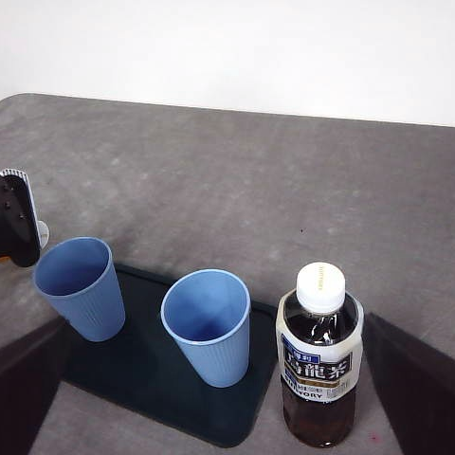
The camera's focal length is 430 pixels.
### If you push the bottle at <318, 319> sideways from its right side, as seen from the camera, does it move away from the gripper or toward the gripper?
toward the gripper

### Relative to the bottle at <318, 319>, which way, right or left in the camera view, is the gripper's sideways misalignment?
left

